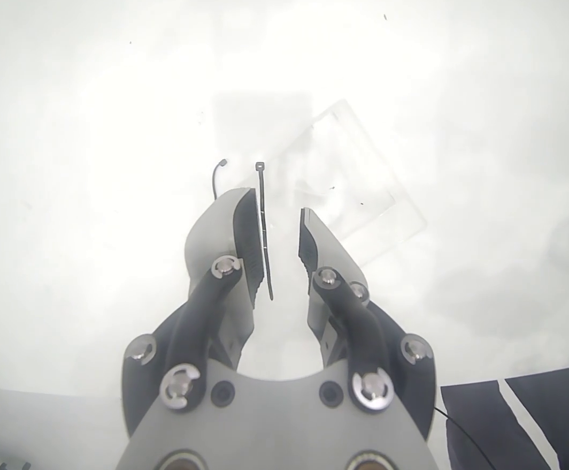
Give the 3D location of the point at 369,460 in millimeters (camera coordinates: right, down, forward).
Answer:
(17, 44, 50)

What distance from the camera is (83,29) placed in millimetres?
149

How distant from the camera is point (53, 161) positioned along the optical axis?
0.615 ft

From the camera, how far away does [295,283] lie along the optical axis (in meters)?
0.224

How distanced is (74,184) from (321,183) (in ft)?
0.645

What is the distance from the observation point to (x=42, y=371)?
11.41 inches

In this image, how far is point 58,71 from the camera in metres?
0.160

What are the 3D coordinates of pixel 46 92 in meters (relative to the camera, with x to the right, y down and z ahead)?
(-0.173, -0.103, 0.166)

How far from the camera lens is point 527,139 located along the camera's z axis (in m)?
0.168

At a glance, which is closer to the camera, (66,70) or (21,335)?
(66,70)

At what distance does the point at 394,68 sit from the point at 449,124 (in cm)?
5.3

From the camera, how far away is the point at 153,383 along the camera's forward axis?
2.57 inches

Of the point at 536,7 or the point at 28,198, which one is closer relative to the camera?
the point at 536,7

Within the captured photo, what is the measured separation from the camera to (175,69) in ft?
0.522

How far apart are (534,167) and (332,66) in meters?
0.165

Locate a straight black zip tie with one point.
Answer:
(265, 234)

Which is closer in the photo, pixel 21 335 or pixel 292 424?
pixel 292 424

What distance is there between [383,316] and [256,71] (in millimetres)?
159
